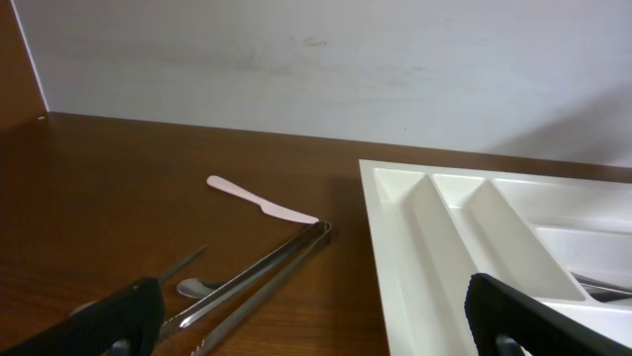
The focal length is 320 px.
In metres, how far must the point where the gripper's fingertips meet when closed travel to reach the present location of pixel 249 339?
0.193

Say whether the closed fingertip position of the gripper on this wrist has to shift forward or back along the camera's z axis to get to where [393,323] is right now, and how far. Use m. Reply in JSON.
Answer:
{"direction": "forward", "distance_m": 0.120}

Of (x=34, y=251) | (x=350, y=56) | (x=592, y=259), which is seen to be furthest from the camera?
(x=350, y=56)

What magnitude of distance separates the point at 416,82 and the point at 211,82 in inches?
14.74

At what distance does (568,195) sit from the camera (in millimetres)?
432

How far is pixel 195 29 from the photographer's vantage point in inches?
21.85

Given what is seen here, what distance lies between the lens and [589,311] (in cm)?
24.7

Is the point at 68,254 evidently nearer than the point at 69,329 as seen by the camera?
No

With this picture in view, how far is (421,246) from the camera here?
14.63 inches

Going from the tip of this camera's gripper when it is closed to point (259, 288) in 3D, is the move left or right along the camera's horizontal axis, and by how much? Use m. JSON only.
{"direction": "left", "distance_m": 0.054}

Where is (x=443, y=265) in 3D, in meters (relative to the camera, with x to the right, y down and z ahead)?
(0.131, 0.090, 0.332)

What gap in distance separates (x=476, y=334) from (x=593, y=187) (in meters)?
0.476

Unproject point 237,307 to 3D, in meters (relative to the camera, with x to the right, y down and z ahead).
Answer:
(-0.070, 0.112, 0.281)

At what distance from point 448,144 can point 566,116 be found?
211 mm

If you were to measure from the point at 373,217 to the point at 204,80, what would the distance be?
438 millimetres

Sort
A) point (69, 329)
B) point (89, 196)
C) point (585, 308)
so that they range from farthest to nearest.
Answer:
point (89, 196)
point (585, 308)
point (69, 329)

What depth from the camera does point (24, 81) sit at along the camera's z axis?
1.920ft

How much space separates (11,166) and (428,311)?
57.4cm

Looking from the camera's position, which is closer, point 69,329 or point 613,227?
point 69,329

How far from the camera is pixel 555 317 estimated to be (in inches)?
2.60

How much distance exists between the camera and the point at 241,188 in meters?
0.446

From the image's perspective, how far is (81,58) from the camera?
23.29 inches

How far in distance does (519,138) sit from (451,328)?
0.473m

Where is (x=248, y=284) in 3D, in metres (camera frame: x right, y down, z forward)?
(-0.065, 0.099, 0.302)

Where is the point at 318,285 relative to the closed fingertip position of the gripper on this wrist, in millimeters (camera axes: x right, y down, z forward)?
(2, 69, 215)

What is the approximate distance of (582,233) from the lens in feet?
1.141

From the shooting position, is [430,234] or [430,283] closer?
[430,283]
